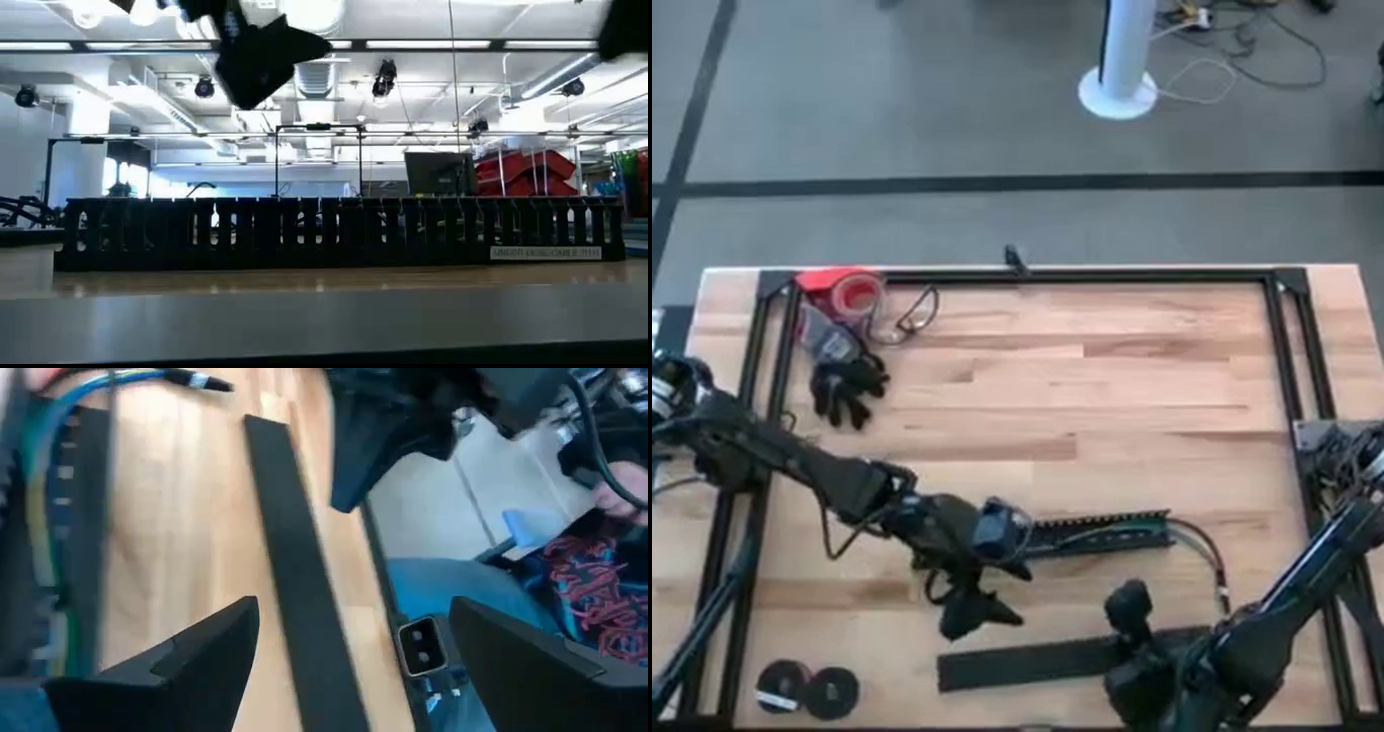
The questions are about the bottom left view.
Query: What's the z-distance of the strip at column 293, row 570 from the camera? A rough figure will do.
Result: 29 cm
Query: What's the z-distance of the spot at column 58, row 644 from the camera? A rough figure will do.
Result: 18 cm
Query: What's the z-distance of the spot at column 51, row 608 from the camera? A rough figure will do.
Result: 18 cm
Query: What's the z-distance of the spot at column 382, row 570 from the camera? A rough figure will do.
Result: 35 cm
